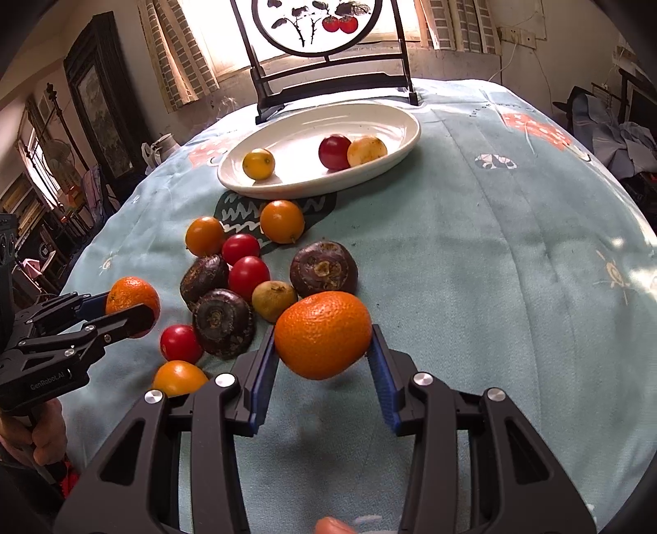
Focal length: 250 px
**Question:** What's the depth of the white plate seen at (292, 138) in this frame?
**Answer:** 0.357m

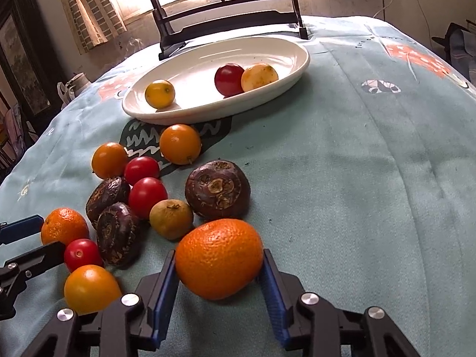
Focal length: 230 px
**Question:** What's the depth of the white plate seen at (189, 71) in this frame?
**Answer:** 0.345m

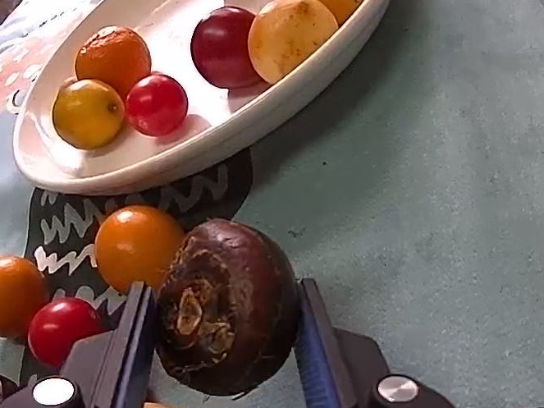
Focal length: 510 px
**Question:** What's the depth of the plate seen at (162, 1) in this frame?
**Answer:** 0.371m

